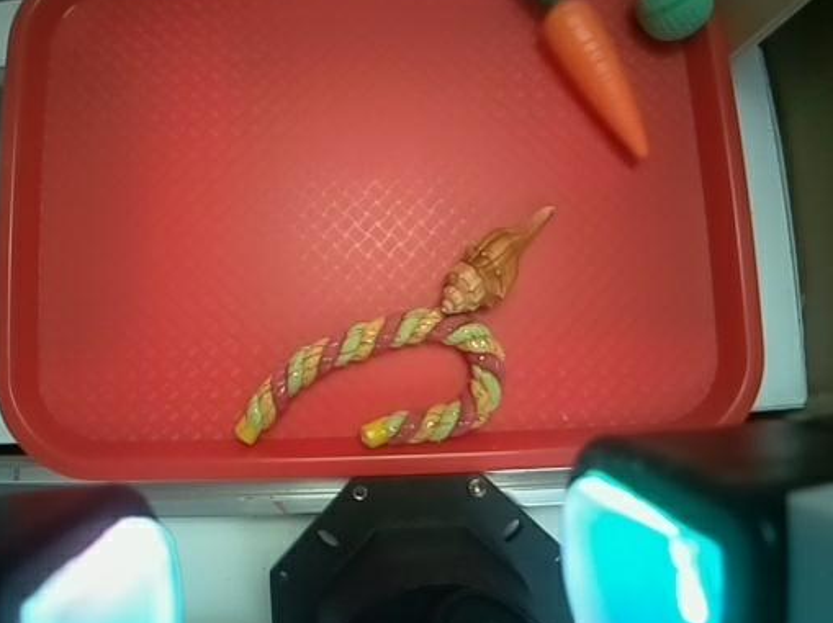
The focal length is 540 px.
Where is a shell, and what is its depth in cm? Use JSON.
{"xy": [478, 282], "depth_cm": 28.2}
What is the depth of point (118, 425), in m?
0.286
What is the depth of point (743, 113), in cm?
31.0
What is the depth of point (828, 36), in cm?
26.3
